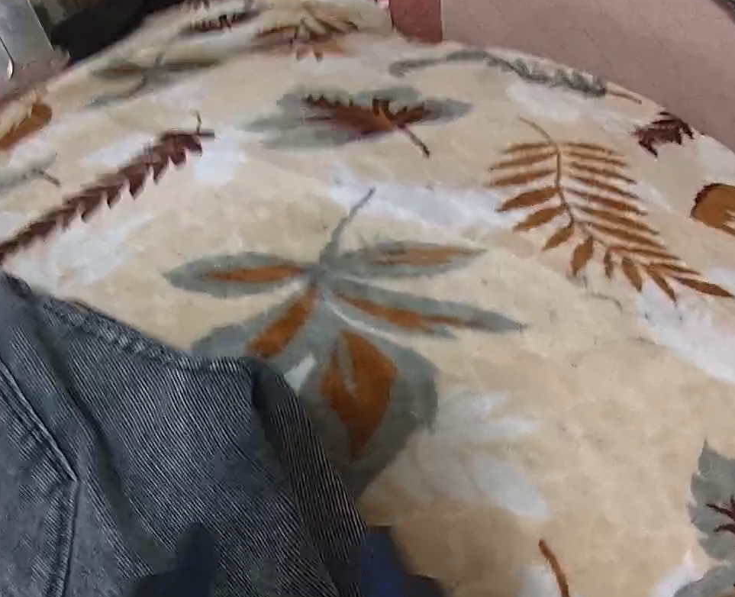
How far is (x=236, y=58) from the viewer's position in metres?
0.471

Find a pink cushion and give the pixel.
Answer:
(618, 33)

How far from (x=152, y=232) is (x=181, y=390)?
0.140 metres

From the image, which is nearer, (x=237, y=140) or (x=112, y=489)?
(x=112, y=489)

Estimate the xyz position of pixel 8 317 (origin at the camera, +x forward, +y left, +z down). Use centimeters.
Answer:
(18.0, 17.2, -0.1)

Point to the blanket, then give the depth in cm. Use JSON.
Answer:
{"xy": [542, 331], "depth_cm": 20.9}

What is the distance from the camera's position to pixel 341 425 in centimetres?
18.0

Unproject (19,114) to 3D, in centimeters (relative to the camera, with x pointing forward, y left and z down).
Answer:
(42.4, 39.2, -25.6)

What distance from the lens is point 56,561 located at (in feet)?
0.407

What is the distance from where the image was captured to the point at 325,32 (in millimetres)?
515

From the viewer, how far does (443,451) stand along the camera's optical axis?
0.172 meters

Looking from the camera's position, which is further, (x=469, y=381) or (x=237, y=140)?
(x=237, y=140)

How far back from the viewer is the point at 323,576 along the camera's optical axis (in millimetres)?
129

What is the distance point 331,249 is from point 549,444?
0.143m

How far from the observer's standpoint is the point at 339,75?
0.414m

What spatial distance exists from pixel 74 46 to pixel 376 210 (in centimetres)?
69.1

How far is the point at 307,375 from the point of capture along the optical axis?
0.196 m

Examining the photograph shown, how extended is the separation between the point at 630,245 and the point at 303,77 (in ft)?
1.052

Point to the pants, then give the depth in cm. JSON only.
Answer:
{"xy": [93, 453], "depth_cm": 15.2}

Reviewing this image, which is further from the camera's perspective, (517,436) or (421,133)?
(421,133)
